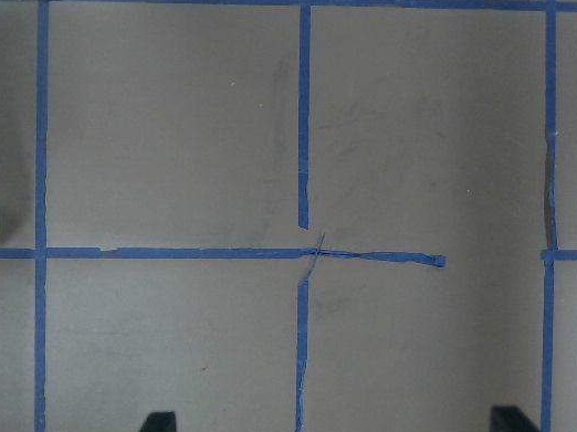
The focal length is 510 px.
Based on this photo, what's the distance between the point at (573,59) and the point at (291,422)?
a. 205 mm
b. 939 mm
c. 439 mm
c
What depth would a depth sensor at the camera report for the point at (573,59)?
a. 276 mm
b. 495 mm
b
How much distance separates the camera from the point at (291,422)?
a. 263 mm
b. 867 mm
c. 1573 mm
d. 478 mm
d
How distant is the point at (258,244) from the point at (313,23)?
a. 328 mm
b. 214 mm
b
What's the z-distance of the point at (187,393) from the camera?
a. 277 mm
b. 476 mm
b
Tell me how far into the scene the point at (217,367) sits, measured from the camera.
a. 477 mm
b. 674 mm
c. 338 mm
a
Find the depth of the point at (313,23).
a. 1455 mm
b. 489 mm
c. 283 mm
d. 843 mm
b
I want to know how far the point at (258,244) is from the camera.
a. 227 mm
b. 107 mm
c. 1020 mm
d. 481 mm
d
